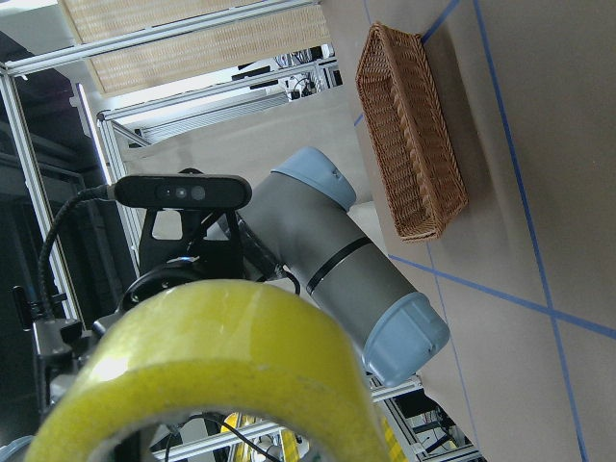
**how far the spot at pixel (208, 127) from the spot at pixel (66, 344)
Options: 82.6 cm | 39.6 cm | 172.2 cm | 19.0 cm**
172.2 cm

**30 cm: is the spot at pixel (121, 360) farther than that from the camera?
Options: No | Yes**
No

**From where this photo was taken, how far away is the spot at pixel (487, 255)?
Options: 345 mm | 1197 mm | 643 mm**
643 mm

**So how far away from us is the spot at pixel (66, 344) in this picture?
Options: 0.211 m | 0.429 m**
0.211 m

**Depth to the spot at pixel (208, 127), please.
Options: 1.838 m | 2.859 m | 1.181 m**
1.838 m

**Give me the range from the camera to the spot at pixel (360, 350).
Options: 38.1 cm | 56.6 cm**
38.1 cm

